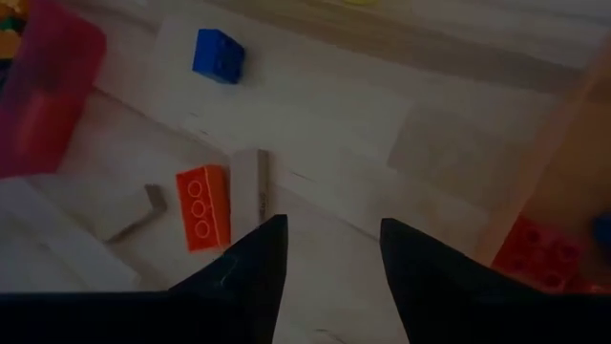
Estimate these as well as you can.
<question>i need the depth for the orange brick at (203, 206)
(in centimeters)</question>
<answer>Around 23.8 cm.</answer>
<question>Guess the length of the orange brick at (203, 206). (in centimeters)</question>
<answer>Around 6.3 cm.</answer>
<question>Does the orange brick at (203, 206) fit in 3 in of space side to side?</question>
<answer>Yes.</answer>
